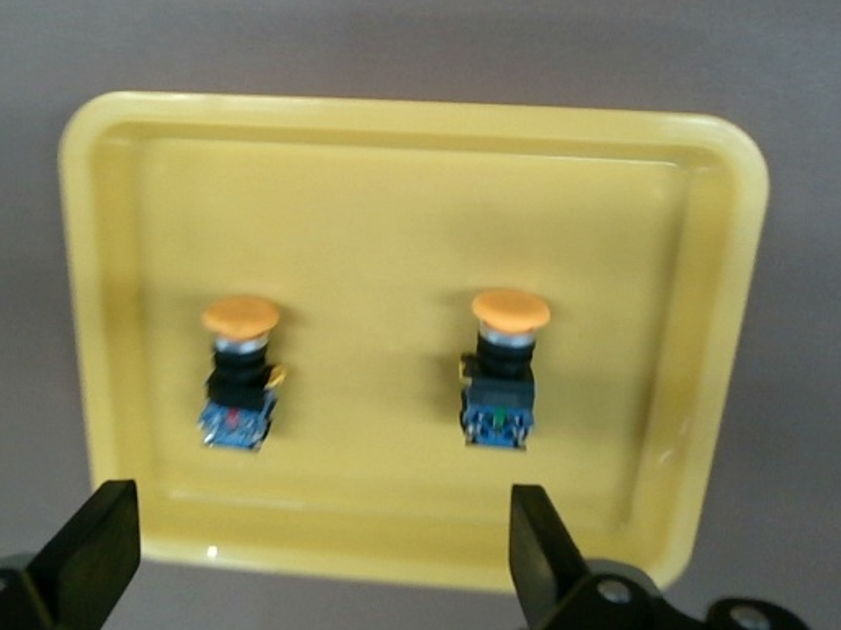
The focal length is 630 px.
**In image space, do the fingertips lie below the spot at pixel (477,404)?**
yes

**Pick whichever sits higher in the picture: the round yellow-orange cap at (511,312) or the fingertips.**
the round yellow-orange cap at (511,312)

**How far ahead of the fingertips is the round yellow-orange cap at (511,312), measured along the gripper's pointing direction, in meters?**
0.152 m

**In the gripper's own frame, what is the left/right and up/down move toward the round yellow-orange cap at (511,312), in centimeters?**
8.1 cm right; 2.1 cm up

